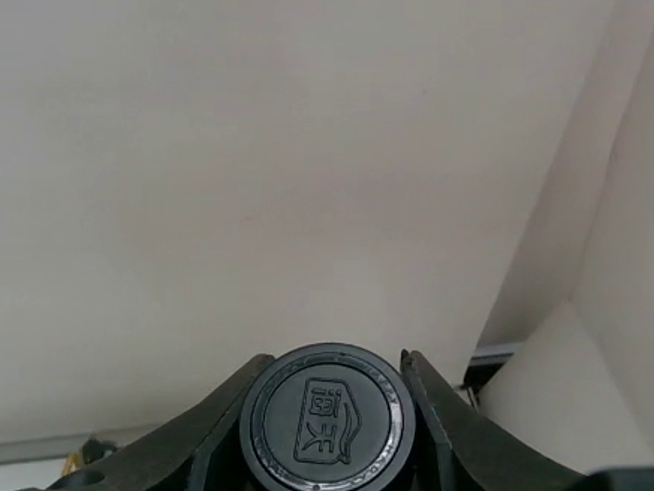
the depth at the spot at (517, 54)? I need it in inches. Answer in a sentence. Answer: From where the picture was taken, the spot at (517, 54) is about 15.3in away.
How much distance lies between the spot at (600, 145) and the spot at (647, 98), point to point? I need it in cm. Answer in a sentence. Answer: As the crow flies, the spot at (600, 145) to the spot at (647, 98) is 4.9cm.
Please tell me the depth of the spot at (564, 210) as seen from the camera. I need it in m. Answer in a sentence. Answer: From where the picture was taken, the spot at (564, 210) is about 0.487m away.
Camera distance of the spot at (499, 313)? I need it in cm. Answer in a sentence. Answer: Relative to the camera, the spot at (499, 313) sits at a depth of 58.5cm.
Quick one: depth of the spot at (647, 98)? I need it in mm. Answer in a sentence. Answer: The z-distance from the camera to the spot at (647, 98) is 410mm.
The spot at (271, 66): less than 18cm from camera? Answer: no
